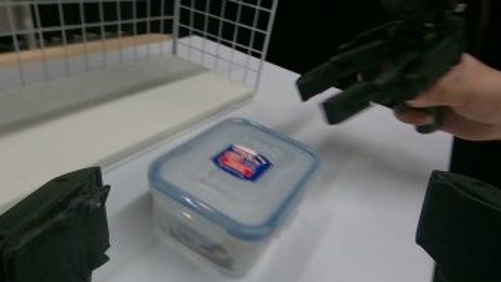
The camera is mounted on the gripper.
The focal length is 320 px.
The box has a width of 93 millimetres.
